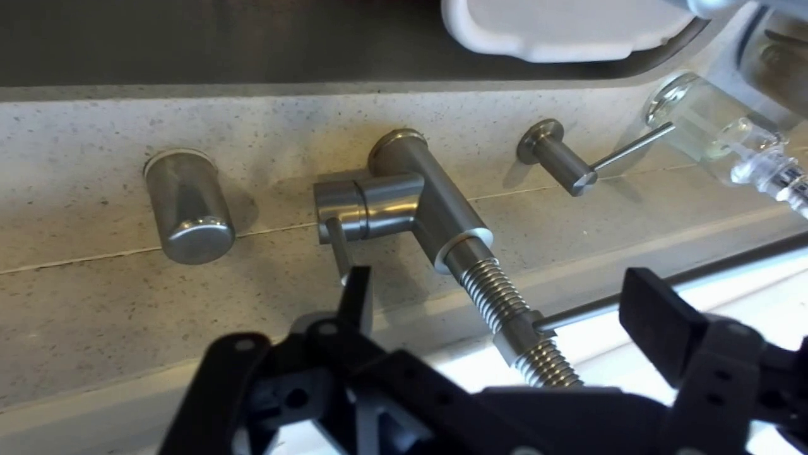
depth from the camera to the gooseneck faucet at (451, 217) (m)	0.323
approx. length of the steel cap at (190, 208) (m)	0.077
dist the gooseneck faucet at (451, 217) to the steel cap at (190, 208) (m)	0.167
